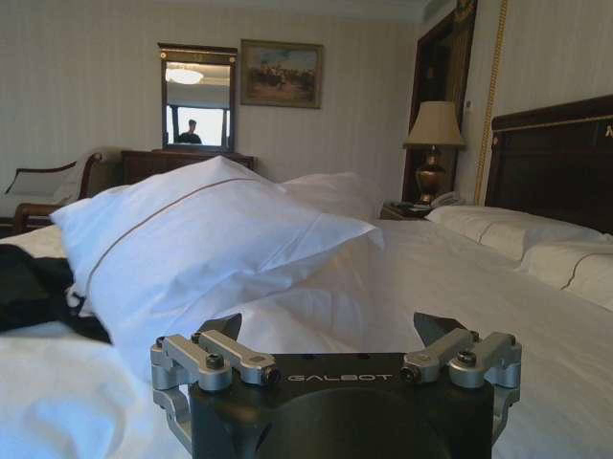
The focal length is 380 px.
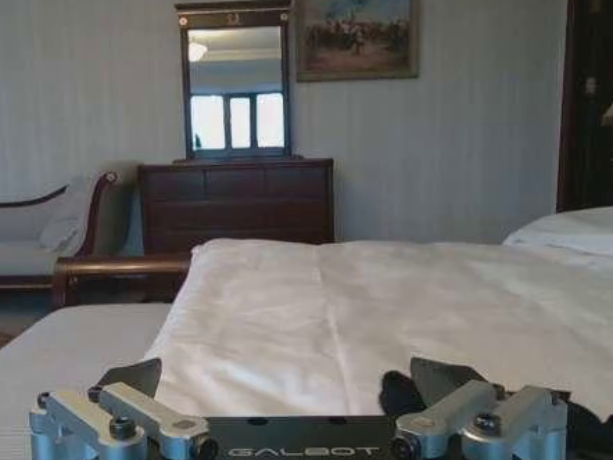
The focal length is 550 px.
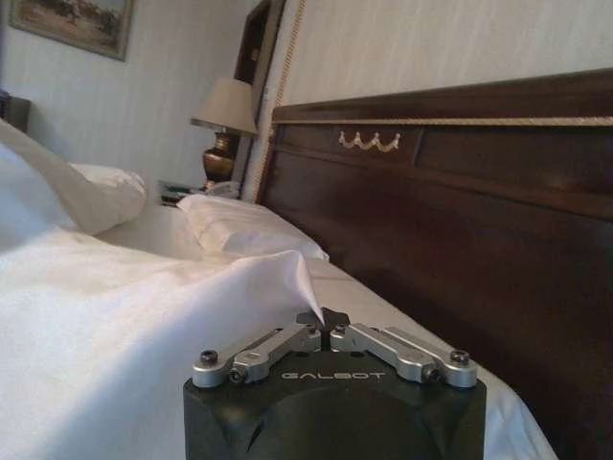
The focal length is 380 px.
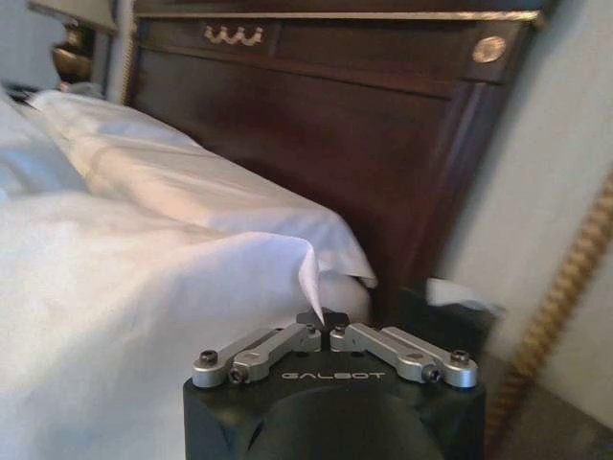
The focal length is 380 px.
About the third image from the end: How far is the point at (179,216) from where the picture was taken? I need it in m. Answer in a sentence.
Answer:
By my estimate, the point at (179,216) is 3.2 meters from the camera.
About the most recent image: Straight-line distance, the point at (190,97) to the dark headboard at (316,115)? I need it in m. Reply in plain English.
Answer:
Straight-line distance, the point at (190,97) to the dark headboard at (316,115): 0.7 meters.
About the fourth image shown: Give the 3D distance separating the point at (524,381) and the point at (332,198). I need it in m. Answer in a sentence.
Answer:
From the point at (524,381) to the point at (332,198) it is 0.6 meters.
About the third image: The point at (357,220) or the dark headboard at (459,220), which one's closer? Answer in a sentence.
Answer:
Between the dark headboard at (459,220) and the point at (357,220), the one more in the foreground is the dark headboard at (459,220).
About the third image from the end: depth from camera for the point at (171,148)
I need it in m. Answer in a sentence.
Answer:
Looking through the camera, the point at (171,148) is about 3.6 meters away.
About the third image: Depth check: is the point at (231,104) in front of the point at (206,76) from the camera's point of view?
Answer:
yes
